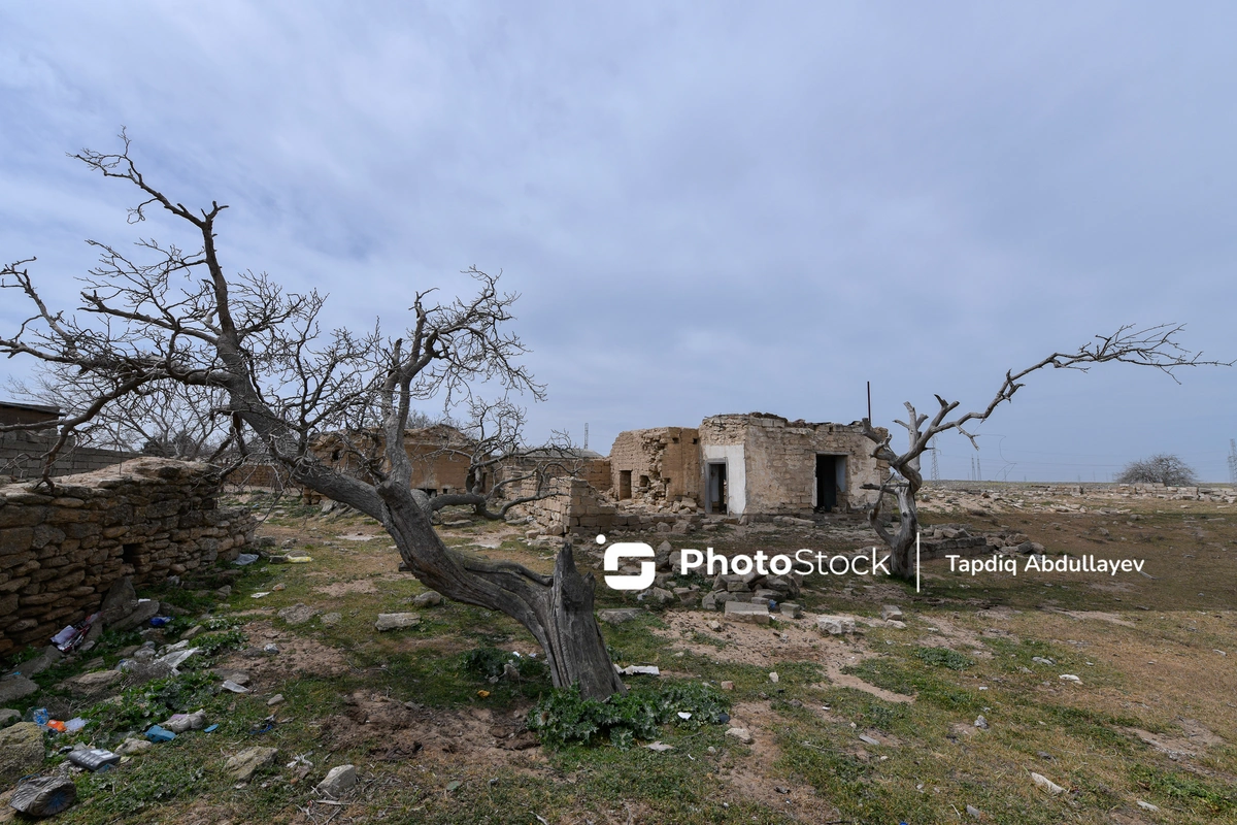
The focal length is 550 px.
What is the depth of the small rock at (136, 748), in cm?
337.2
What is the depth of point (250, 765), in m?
3.19
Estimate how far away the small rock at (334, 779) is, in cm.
304.7
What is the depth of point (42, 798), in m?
2.80
